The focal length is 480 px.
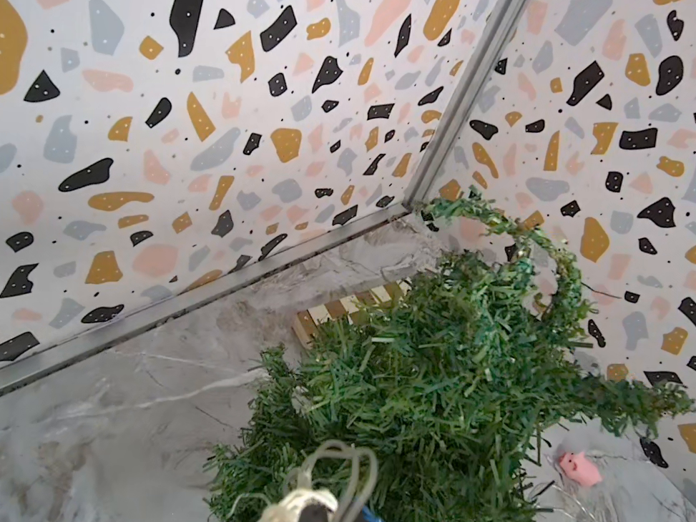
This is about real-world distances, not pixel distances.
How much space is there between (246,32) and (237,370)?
354 millimetres

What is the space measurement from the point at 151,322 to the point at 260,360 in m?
0.14

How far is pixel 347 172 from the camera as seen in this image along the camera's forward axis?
73.9cm

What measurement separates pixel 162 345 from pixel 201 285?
0.11 metres

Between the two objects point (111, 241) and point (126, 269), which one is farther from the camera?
point (126, 269)

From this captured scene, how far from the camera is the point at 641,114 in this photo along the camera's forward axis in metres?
0.60

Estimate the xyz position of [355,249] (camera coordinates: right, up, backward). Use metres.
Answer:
(0.010, 0.016, -0.771)

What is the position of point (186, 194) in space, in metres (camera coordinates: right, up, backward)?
(-0.182, 0.070, -0.534)

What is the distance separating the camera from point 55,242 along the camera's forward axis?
0.46m

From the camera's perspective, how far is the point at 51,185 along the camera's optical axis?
416mm

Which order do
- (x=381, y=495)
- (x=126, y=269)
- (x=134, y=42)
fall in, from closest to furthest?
(x=381, y=495) → (x=134, y=42) → (x=126, y=269)

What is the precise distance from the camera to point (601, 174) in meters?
0.66

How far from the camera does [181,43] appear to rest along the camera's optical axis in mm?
411

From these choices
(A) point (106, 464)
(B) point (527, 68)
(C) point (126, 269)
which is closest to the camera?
(A) point (106, 464)

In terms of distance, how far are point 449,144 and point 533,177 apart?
0.15 m

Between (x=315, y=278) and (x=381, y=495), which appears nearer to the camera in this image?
(x=381, y=495)

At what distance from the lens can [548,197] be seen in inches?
28.40

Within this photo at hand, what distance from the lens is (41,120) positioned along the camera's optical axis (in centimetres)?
37.3

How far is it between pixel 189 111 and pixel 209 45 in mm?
64

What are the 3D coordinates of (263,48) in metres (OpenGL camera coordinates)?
(-0.084, 0.196, -0.472)

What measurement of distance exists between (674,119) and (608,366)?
354 millimetres

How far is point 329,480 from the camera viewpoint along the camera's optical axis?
0.21m
